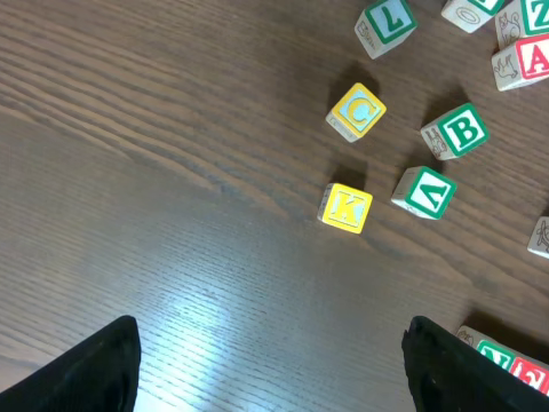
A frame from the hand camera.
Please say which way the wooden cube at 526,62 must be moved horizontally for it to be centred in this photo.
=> left
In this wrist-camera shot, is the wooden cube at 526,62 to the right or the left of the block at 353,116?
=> right
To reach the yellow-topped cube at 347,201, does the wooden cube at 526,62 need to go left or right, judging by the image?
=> left
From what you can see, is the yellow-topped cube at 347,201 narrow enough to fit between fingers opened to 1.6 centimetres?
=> no
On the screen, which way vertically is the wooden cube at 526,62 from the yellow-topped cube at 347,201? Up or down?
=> up
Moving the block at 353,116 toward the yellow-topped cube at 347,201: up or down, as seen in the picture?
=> down
